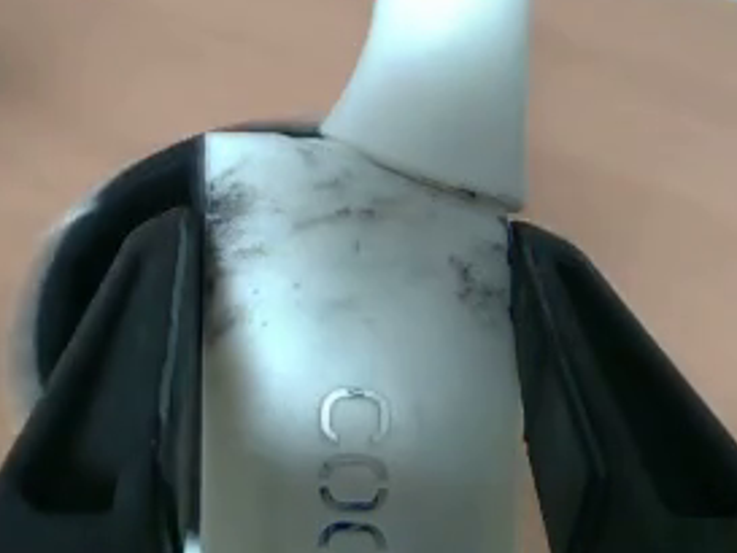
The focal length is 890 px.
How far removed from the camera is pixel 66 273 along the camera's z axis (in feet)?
0.879

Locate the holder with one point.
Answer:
(63, 314)

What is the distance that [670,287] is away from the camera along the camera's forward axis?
49.5 cm

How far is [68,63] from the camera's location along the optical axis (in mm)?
624

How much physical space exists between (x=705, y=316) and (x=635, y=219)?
0.072 metres

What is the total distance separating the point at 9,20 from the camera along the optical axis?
66.1cm

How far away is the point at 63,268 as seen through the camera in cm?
26.7

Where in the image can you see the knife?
(373, 435)

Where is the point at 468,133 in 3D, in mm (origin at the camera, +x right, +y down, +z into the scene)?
(18, -26, 163)

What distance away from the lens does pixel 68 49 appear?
63.5cm

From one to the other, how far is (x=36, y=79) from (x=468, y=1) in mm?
535

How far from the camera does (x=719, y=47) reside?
0.613 meters

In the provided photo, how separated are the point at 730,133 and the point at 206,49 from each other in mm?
356

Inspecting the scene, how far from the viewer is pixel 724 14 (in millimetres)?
635

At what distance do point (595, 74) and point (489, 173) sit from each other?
1.536 feet

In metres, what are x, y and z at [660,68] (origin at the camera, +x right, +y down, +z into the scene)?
(0.192, -0.139, 0.602)
